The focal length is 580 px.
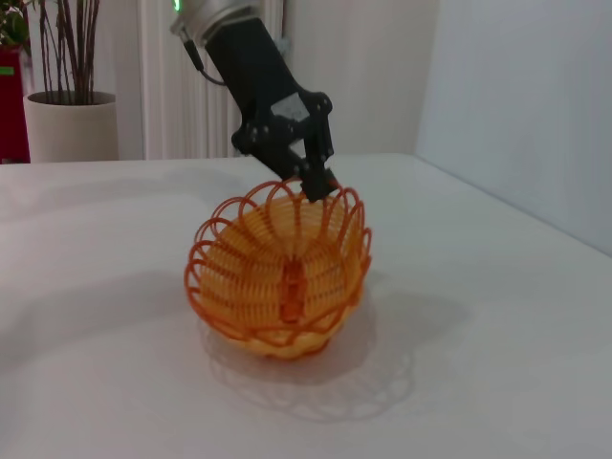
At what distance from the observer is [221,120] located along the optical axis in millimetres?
1809

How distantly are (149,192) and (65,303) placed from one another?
0.755 ft

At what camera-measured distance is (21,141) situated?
2449 mm

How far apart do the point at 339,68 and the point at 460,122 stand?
0.749 m

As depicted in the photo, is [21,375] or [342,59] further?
[342,59]

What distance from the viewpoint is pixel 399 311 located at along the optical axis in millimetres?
433

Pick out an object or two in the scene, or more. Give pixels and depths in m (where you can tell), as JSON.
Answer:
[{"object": "basket", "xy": [282, 277]}, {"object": "potted plant", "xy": [67, 115], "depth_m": 1.861}]

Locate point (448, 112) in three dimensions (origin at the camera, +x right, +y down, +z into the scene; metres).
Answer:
(0.180, -0.158, 0.774)

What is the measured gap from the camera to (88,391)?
33.0cm

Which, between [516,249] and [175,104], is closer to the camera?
[516,249]

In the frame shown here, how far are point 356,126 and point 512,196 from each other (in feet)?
2.470

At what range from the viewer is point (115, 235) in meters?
0.516

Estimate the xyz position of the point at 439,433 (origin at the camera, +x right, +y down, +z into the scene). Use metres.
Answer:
(0.069, 0.111, 0.318)

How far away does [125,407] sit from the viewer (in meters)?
0.320

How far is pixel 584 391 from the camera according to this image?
362 millimetres

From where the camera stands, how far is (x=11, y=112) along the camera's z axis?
7.864 ft

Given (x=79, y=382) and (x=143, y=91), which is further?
(x=143, y=91)

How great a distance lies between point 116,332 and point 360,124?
1062 millimetres
